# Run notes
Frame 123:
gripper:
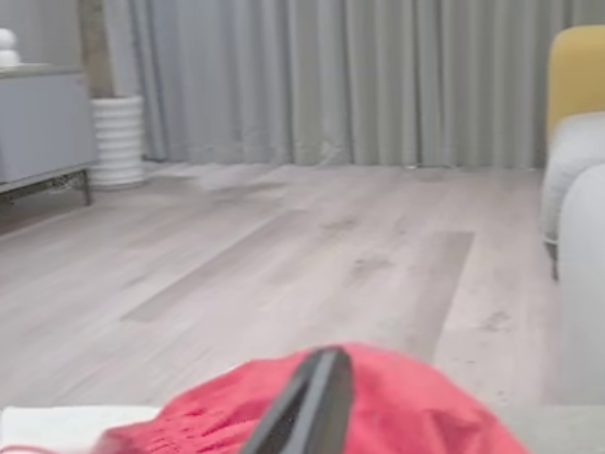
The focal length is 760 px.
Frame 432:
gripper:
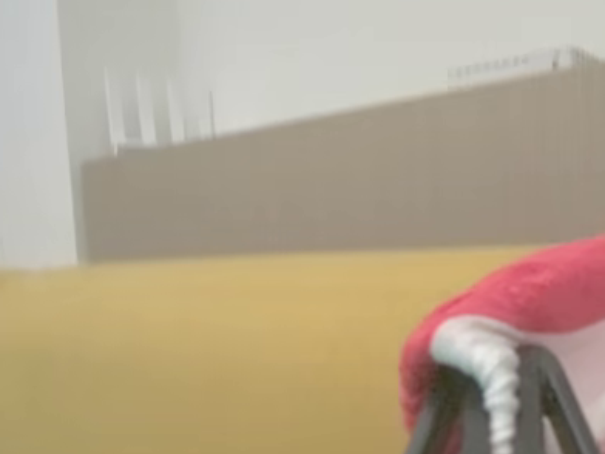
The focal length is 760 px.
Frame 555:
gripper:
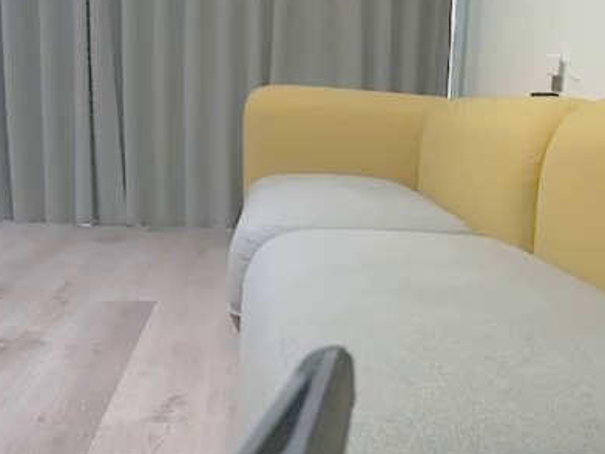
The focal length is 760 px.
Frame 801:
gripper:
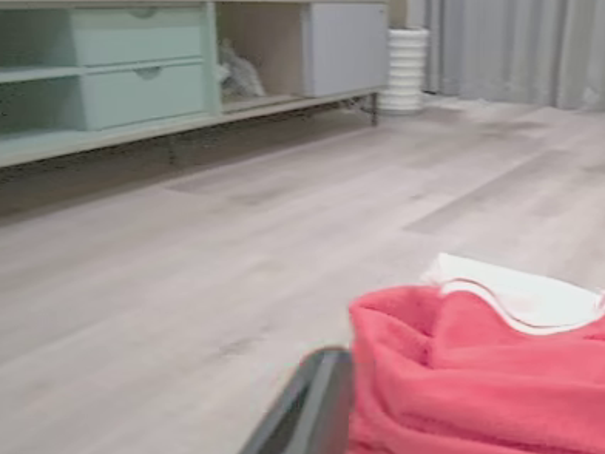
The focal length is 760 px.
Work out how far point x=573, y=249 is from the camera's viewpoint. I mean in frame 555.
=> 1.40 m.
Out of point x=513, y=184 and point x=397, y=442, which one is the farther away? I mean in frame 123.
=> Point x=513, y=184.
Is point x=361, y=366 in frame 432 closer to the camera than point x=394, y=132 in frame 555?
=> Yes.
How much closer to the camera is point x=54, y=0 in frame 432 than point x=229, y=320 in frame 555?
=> 0.44 m.
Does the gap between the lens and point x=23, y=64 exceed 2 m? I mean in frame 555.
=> Yes.
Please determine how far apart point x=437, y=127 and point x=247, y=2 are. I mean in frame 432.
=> 0.82 m.
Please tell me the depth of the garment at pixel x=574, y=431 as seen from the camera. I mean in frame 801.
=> 0.25 m.
